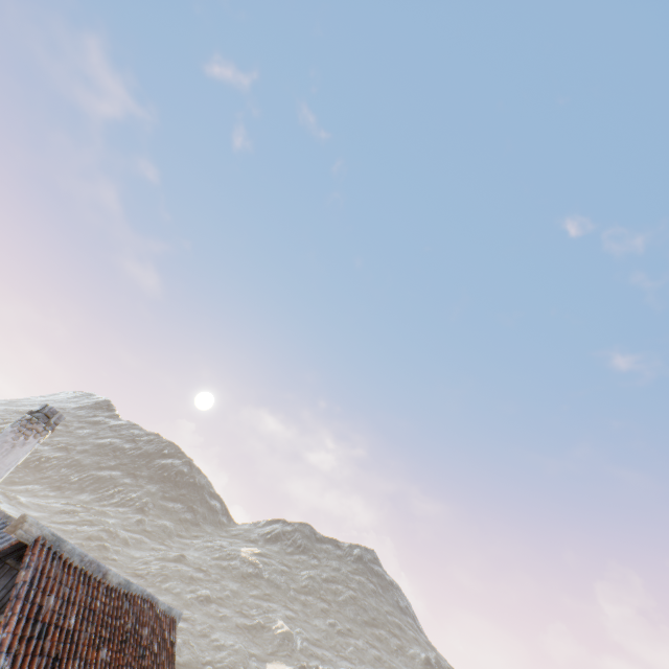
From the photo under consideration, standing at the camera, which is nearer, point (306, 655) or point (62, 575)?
point (62, 575)

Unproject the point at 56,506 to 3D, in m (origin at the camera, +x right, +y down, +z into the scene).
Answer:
(-53.67, 33.25, 64.69)

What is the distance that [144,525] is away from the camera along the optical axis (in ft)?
237

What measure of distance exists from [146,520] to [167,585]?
2888 centimetres

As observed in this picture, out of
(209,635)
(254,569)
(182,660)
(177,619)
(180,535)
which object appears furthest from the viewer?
(180,535)

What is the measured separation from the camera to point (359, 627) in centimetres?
7056

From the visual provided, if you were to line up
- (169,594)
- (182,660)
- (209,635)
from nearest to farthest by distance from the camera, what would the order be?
1. (182,660)
2. (209,635)
3. (169,594)

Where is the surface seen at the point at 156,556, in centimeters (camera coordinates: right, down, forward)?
(-3219, 4011, 6041)

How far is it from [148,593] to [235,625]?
5431 cm

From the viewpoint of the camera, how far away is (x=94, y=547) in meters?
53.2

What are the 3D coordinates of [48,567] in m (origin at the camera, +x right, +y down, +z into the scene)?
(-5.27, 4.29, 6.16)

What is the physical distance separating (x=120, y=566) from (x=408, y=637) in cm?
6712

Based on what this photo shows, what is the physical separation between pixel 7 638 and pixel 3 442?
4098mm

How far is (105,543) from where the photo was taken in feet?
182

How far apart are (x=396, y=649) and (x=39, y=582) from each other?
8915 centimetres

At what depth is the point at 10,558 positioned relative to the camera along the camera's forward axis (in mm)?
5992

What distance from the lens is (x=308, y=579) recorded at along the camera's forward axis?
79625 mm

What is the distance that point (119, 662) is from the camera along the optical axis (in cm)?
757

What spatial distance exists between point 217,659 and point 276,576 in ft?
122

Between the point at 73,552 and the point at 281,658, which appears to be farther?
the point at 281,658

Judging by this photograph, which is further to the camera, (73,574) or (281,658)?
(281,658)

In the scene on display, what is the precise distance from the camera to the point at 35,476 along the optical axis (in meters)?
76.2

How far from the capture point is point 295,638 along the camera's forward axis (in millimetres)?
53406
